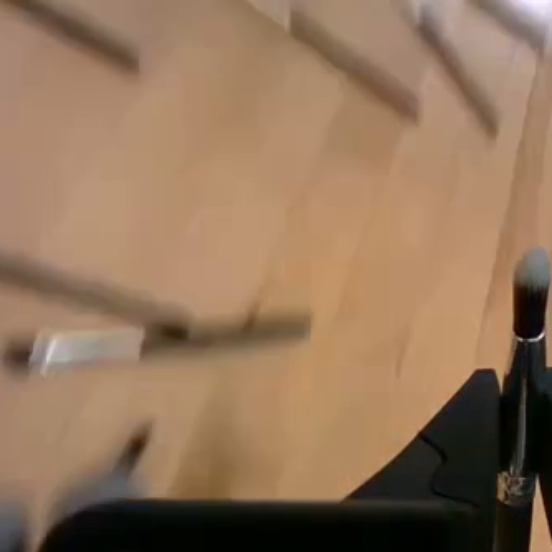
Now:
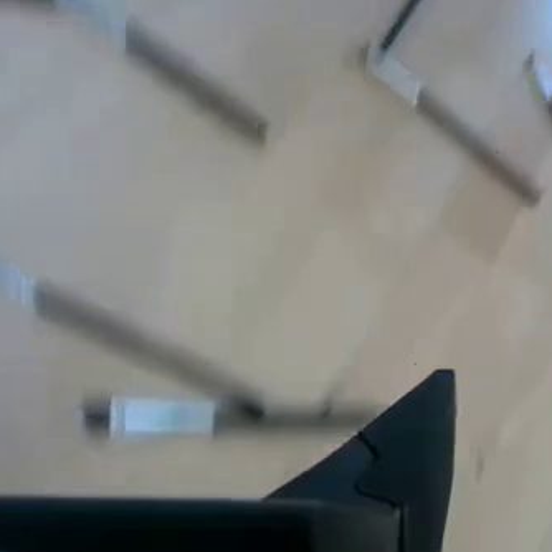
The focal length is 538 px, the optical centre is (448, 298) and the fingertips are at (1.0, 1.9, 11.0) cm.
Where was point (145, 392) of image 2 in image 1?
[64, 327]
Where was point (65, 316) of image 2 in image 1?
out of view
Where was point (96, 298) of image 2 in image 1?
out of view
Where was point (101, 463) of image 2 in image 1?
[28, 396]
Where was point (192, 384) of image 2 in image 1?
[111, 314]
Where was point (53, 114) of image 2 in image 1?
out of view
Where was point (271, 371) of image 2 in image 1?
[189, 294]
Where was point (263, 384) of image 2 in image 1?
[184, 306]
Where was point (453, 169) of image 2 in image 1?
[333, 90]
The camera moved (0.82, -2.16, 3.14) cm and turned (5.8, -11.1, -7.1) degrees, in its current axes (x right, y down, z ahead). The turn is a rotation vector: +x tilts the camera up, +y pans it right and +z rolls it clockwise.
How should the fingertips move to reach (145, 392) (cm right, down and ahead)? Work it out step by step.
In image 1: (64, 327)
Lens distortion: small
Corrected for the turn = (64, 327) rotated by (-5.8, 11.1, 7.1) degrees = (198, 339)
Parallax in x = 198 − 145 = 53 px
Pixels from centre = 198 − 448 = -250 px
Depth = (focal length × move right − pixels from centre × move ahead) ÷ parallax = (538 × 0.82 − (-250) × 3.14) ÷ 53 = (441.16 − (-785)) ÷ 53 = 1226.16 ÷ 53 = 23.1 cm
Right of the camera = (x − centre x) × depth ÷ focal length = (145 − 448) × 23.1 ÷ 538 = -13.0 cm
Down from the camera = (y − centre y) × depth ÷ focal length = (392 − 298) × 23.1 ÷ 538 = 4.0 cm
Offset = (right, down, depth) − fingertips = (-13.0, 4.0, 23.1) − (1.0, 1.9, 11.0) = (-14.0, 2.1, 12.1) cm
Would closing now pinch that exact spot? no
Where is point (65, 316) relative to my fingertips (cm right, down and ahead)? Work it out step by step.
In image 1: out of view, so can't triangulate
Estimated depth ≈ 23.2 cm
Right of the camera ≈ -16.7 cm
Down from the camera ≈ 0.8 cm
Offset = (right, down, depth) − fingertips = (-16.7, 0.8, 23.2) − (1.0, 1.9, 11.0) = (-17.7, -1.1, 12.2) cm
Would closing now pinch that exact spot? no
